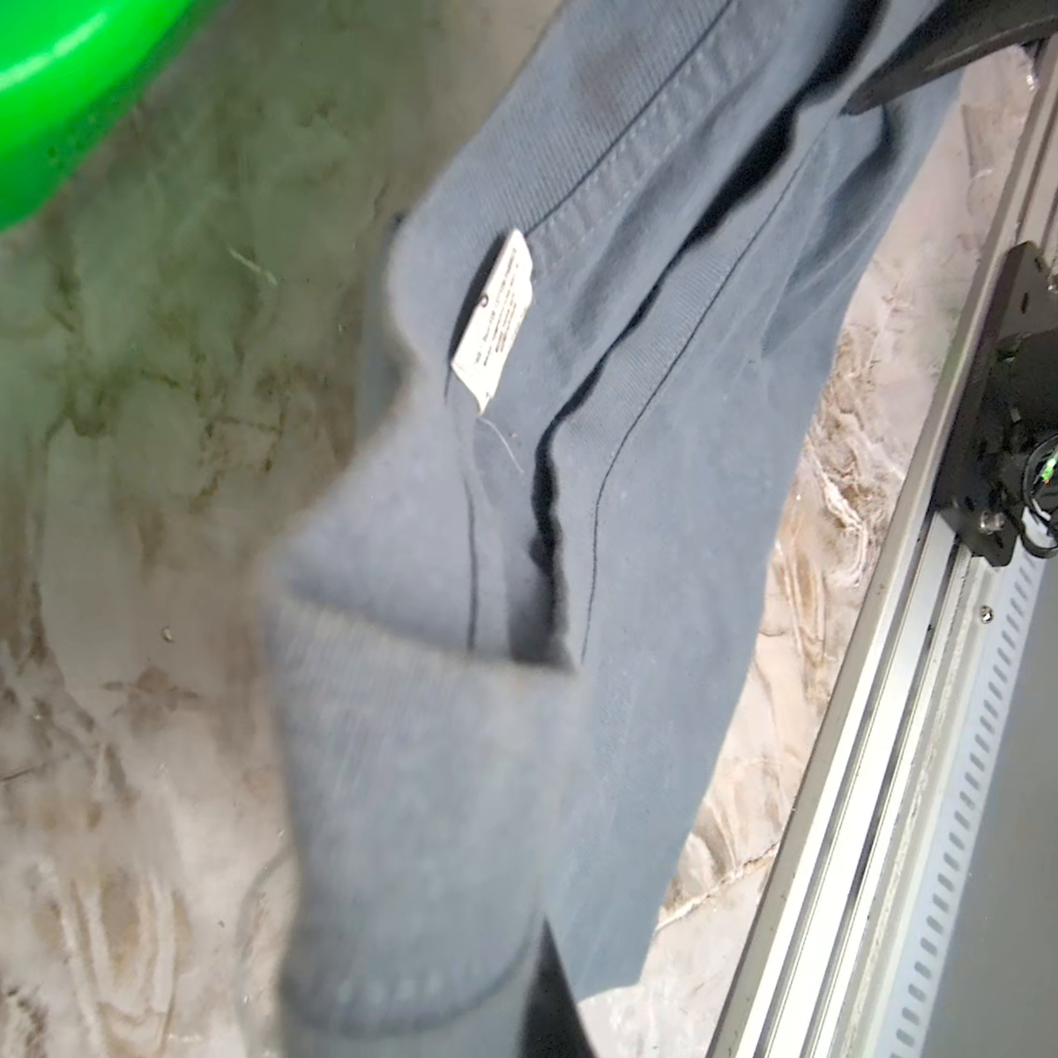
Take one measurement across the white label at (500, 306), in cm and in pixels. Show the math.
Physical span ~ 3.0 cm
Opposite edges: (468, 388), (526, 243)
Apparent span = sqrt((526 - 468)**2 + (388 - 243)**2) = 156 px
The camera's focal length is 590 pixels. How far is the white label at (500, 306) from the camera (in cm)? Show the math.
Depth = focal length * physical span / apparent span = 590 * 3.0 / 156 = 11.3 cm
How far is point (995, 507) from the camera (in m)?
0.345
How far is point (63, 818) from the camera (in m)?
0.153
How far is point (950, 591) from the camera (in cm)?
34.1
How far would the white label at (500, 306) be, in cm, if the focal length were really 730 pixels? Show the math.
Depth = focal length * physical span / apparent span = 730 * 3.0 / 156 = 14.0 cm
